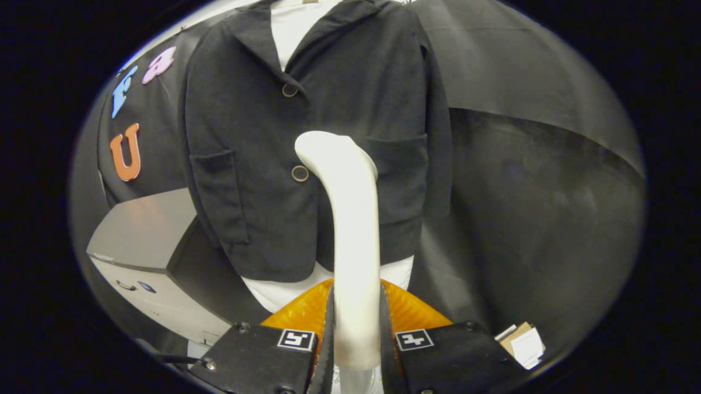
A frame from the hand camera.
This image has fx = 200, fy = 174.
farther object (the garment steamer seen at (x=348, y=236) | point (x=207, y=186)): point (x=207, y=186)
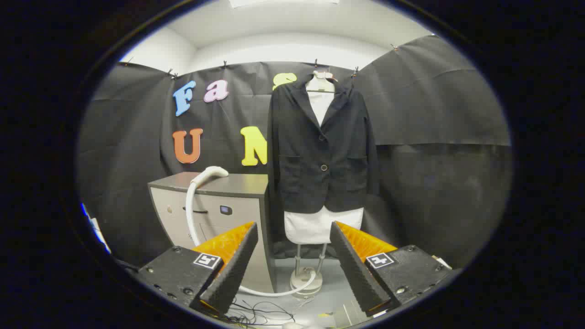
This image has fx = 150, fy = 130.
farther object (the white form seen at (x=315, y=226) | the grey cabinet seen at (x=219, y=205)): white form
